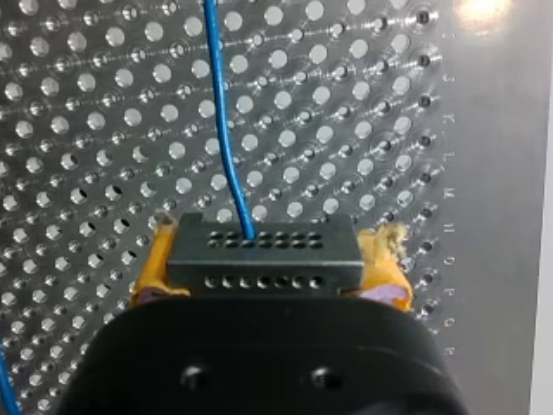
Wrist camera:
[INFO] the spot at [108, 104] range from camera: 27 centimeters.
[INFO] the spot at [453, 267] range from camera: 30 centimeters.
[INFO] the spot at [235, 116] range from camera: 27 centimeters.
